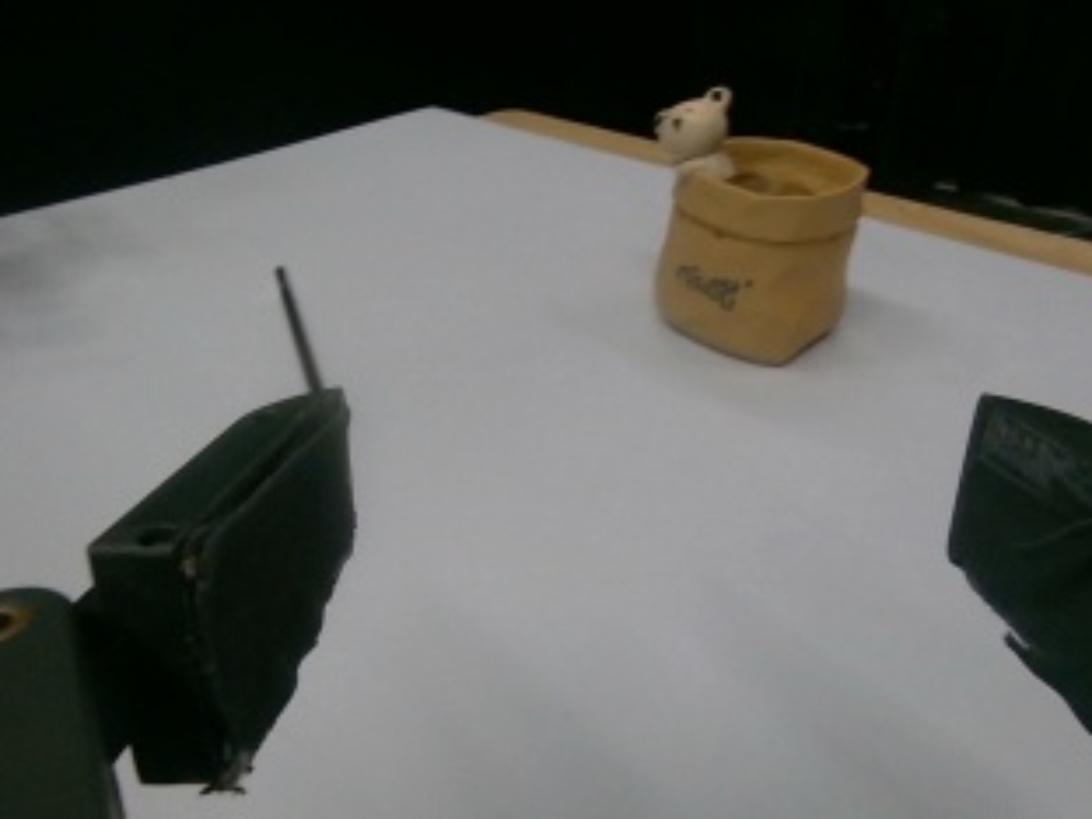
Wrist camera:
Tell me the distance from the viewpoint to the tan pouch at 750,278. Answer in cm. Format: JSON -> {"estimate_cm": 31.1}
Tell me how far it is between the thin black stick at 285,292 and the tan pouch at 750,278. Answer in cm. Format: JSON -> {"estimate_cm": 24.1}
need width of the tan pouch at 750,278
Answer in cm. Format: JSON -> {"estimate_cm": 7.5}
